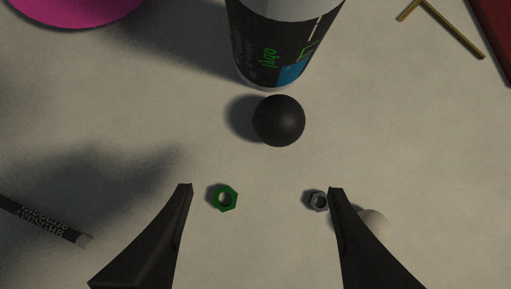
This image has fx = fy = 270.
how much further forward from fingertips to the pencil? ~4.5 centimeters
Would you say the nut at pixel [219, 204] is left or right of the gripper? left
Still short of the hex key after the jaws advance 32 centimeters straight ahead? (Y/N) N
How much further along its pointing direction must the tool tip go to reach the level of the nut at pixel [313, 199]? ~6.8 centimeters
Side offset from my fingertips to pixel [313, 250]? 4.7 centimeters right
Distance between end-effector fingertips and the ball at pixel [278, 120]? ~8.3 centimeters
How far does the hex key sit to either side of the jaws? 16.6 centimeters right
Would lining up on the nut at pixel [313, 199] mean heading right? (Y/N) Y
